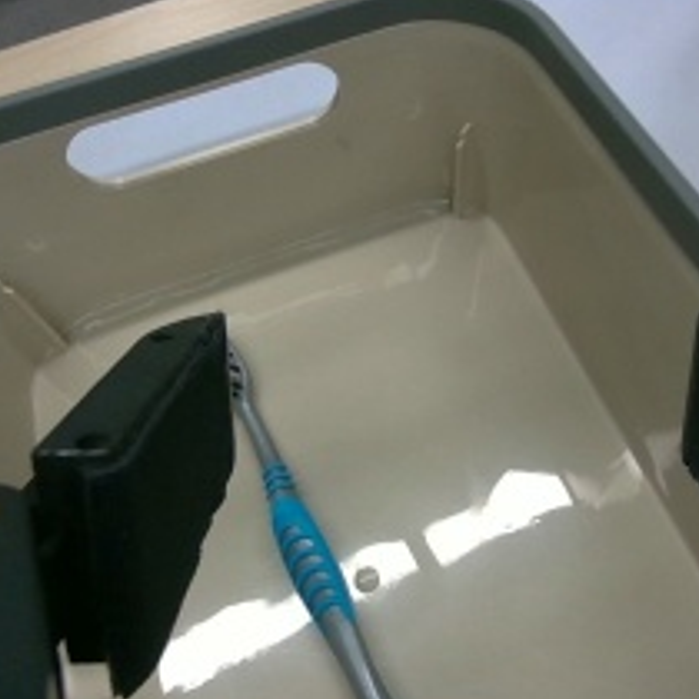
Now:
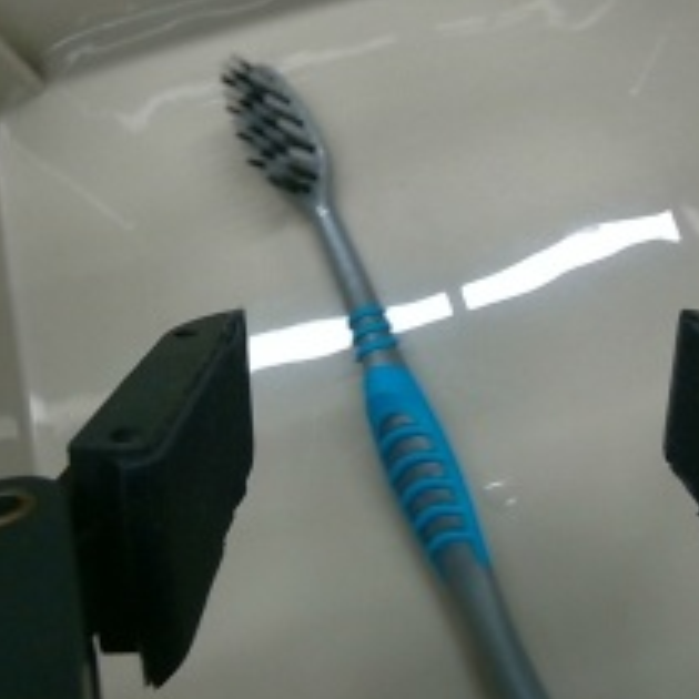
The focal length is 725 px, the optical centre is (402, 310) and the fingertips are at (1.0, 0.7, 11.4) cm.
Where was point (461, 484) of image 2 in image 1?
[335, 570]
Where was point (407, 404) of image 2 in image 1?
[299, 520]
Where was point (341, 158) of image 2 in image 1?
[257, 375]
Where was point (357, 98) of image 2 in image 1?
[267, 341]
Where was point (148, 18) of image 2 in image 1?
[134, 300]
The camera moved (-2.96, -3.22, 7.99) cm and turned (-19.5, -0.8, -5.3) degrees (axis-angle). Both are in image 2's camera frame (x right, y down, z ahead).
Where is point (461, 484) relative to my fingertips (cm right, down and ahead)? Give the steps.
In image 1: (335, 570)
Lens distortion: small
Corrected for the turn = (335, 570) rotated by (19.5, 0.8, 5.3) degrees = (338, 307)
Shift in y = 307 − 484 = -177 px
Pixels from centre = 307 − 310 = -3 px
Depth = (focal length × move down − pixels from centre × move ahead) / shift = (725 × (-3.22) − (-3) × 7.99) / (-177) = (-2334.5 − (-23.97)) / (-177) = -2310.53 / (-177) = 13.1 cm
Right of the camera = (x − centre x) × depth / focal length = (461 − 402) × 13.1 / 725 = 1.1 cm
Down from the camera = (y − centre y) × depth / focal length = (484 − 310) × 13.1 / 725 = 3.1 cm
Offset = (right, down, depth) − fingertips = (1.1, 3.1, 13.1) − (1.0, 0.7, 11.4) = (0.1, 2.4, 1.7) cm
Between the fingers? no
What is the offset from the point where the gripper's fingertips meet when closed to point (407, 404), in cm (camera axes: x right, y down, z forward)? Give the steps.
In image 1: (299, 520)
Lens distortion: small
Corrected for the turn = (299, 520) rotated by (19.5, 0.8, 5.3) degrees = (306, 258)
Shift in y = 258 − 404 = -146 px
Pixels from centre = 258 − 310 = -52 px
Depth = (focal length × move down − pixels from centre × move ahead) / shift = (725 × (-3.22) − (-52) × 7.99) / (-146) = (-2334.5 − (-415.48)) / (-146) = -1919.02 / (-146) = 13.1 cm
Right of the camera = (x − centre x) × depth / focal length = (407 − 402) × 13.1 / 725 = 0.1 cm
Down from the camera = (y − centre y) × depth / focal length = (404 − 310) × 13.1 / 725 = 1.7 cm
Offset = (right, down, depth) − fingertips = (0.1, 1.7, 13.1) − (1.0, 0.7, 11.4) = (-0.9, 1.0, 1.7) cm
Between the fingers? maybe
